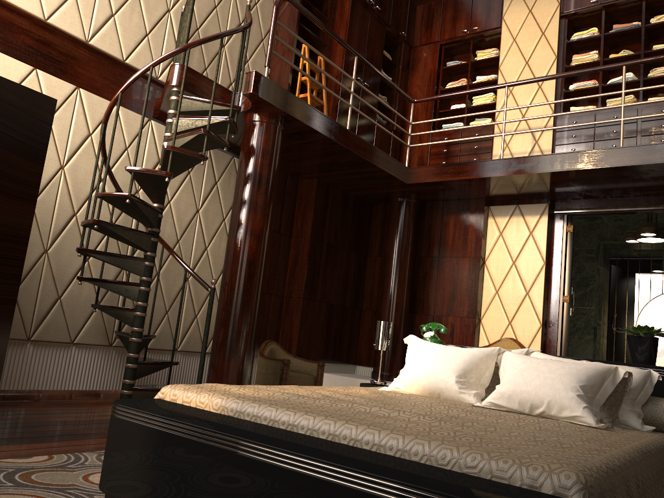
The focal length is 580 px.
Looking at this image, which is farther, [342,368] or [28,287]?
[342,368]

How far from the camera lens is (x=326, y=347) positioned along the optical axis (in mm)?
5906

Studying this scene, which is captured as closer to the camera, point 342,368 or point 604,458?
point 604,458

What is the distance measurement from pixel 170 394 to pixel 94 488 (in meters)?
0.40

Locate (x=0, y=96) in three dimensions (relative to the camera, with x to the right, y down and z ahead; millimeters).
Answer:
(-1420, -652, 2467)

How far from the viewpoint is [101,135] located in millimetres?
3766

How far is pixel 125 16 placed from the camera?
4.33m

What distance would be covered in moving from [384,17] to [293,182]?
220 centimetres

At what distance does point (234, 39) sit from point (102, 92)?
4.77 feet

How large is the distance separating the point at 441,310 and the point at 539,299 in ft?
3.16

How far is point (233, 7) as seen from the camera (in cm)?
521

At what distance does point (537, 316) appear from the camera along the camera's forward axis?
5396mm

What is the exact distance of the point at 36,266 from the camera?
149 inches

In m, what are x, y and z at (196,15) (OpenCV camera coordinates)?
(-1.15, -1.98, 4.88)

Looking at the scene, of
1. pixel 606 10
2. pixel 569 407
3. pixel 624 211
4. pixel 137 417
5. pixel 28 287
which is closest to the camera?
pixel 137 417

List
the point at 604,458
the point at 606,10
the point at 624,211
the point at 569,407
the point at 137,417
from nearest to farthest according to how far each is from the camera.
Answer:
the point at 604,458
the point at 137,417
the point at 569,407
the point at 624,211
the point at 606,10

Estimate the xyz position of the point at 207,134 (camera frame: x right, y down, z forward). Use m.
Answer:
(-0.80, -0.73, 3.69)

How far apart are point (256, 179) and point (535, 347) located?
3057 millimetres

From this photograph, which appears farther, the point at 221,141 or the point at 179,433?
the point at 221,141

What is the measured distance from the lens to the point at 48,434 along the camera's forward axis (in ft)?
9.15

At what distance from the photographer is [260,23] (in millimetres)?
5506

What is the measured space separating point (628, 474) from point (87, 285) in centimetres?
360

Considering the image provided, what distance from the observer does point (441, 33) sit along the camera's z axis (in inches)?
265
